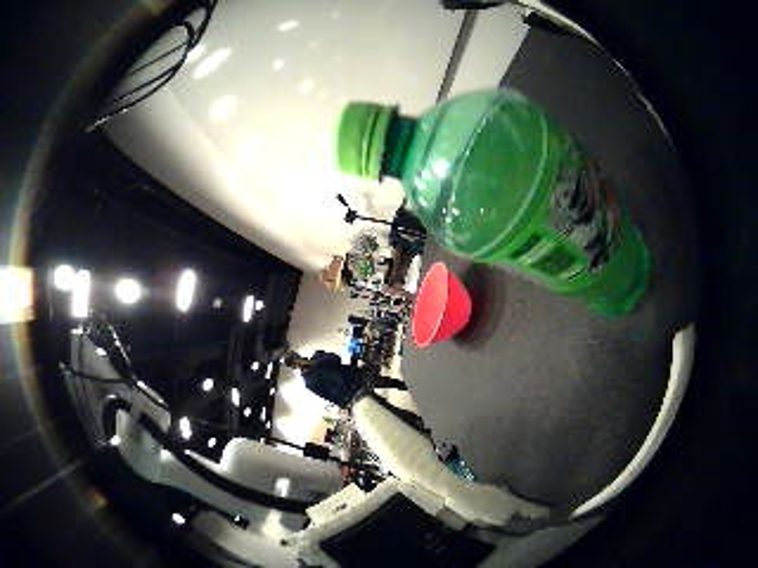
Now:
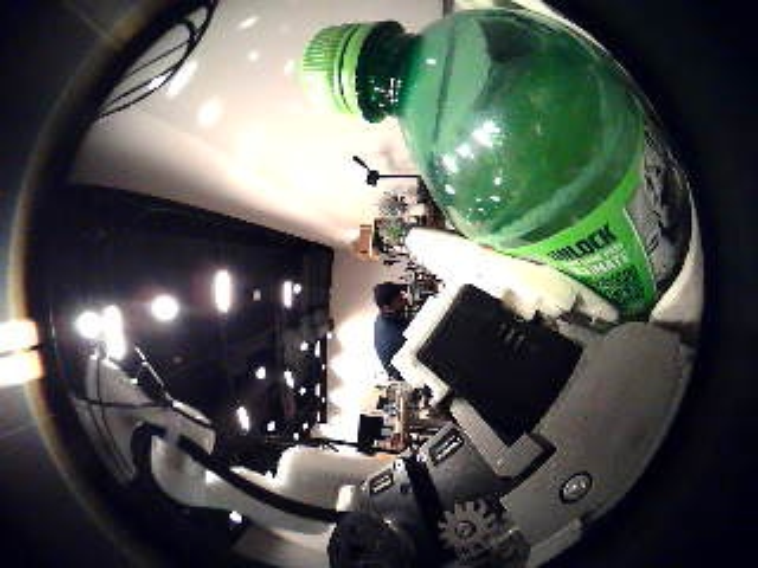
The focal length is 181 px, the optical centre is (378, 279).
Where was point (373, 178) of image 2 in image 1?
[351, 217]
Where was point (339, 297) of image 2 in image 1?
[299, 321]
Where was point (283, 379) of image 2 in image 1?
[228, 396]
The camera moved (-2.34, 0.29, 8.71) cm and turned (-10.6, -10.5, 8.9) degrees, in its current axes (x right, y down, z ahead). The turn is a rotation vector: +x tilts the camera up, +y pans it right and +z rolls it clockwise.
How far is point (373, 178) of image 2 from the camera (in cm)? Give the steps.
In image 1: (351, 217)
Lens distortion: too large to triangulate
Depth ≈ 106.2 cm
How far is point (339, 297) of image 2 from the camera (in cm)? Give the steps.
In image 1: (299, 321)
Lens distortion: small
With the camera's turn undone = (299, 321) rotated by (10.6, 10.5, -8.9) degrees = (342, 294)
Parallax in x = 342 − 339 = 3 px, too small to triangulate
Depth ≈ 623.8 cm
